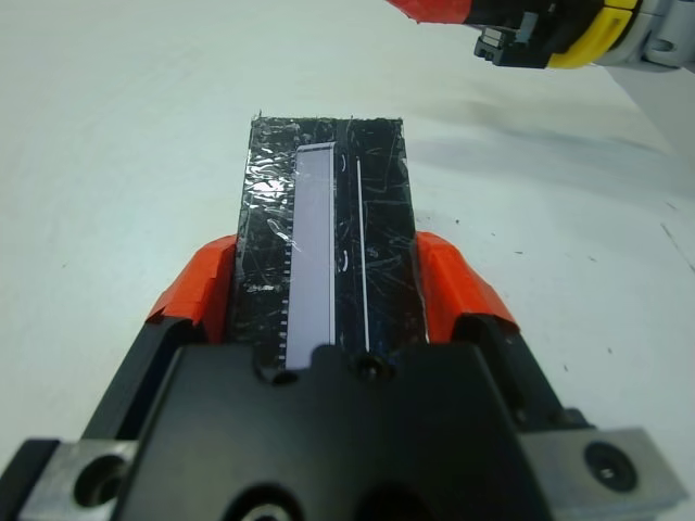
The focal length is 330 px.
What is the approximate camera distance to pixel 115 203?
15.7 cm

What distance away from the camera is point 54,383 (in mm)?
106

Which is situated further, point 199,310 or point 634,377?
point 634,377

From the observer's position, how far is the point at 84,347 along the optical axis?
0.114 m

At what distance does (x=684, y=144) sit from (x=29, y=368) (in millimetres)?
408

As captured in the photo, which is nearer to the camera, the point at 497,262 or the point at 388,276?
the point at 388,276

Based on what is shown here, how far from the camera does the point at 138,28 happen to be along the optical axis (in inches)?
11.62

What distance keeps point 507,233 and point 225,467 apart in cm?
16.3

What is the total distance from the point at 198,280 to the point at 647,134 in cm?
32.8

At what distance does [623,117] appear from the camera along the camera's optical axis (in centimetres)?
24.8

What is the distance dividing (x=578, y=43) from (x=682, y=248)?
0.120 m

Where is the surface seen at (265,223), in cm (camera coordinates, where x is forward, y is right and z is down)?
(11.5, -2.2, -1.8)

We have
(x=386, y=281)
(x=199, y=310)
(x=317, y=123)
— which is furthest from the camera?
(x=317, y=123)

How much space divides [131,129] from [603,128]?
1.057 ft

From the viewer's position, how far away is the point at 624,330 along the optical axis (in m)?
0.131

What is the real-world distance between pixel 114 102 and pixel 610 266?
0.987ft

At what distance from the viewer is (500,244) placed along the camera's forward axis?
156 mm

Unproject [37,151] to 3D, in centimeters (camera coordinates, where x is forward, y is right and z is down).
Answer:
(17.8, -16.1, -6.8)

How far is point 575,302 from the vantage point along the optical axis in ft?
0.454

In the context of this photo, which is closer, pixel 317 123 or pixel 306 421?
pixel 306 421

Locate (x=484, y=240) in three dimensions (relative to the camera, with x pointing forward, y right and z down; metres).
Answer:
(0.157, 0.076, -0.016)

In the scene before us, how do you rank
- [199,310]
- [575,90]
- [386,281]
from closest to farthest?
[199,310] → [386,281] → [575,90]

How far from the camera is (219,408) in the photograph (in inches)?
1.96
